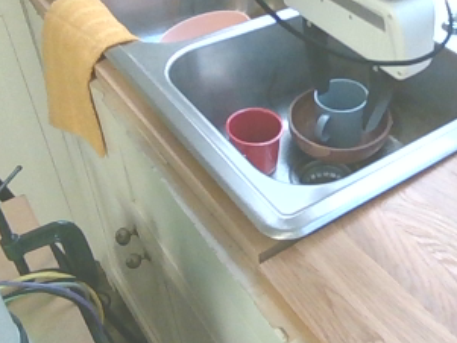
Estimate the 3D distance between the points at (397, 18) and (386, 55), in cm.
4.9
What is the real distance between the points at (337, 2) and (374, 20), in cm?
5.1
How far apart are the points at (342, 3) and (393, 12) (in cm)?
8.2
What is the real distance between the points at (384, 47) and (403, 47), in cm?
2.9
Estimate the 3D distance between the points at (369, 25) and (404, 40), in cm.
4.9
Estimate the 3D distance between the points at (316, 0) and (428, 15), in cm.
13.4
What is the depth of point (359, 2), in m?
0.554
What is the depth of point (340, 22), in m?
0.585
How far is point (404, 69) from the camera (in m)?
0.530
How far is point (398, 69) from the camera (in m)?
0.536
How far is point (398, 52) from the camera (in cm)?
52.4
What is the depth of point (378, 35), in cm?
54.3
